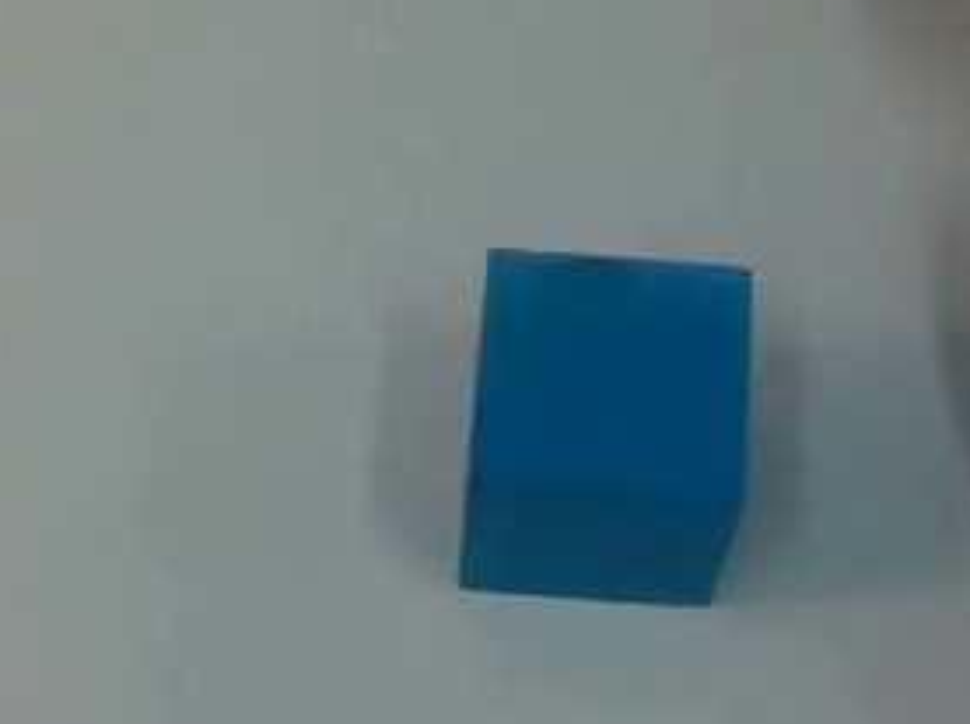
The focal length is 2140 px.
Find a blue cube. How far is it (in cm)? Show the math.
Position in the image: (614, 362)
Endpoints: (597, 596), (625, 261)
Size in pixels = sqrt((625 - 597)^2 + (596 - 261)^2) = 336 px
Actual size ≈ 6.4 cm
Depth = focal length * actual size / size in pixels = 2140 * 6.4 / 336 = 40.8 cm
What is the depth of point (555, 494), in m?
0.379
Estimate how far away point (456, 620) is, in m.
0.416
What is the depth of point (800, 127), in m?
0.471
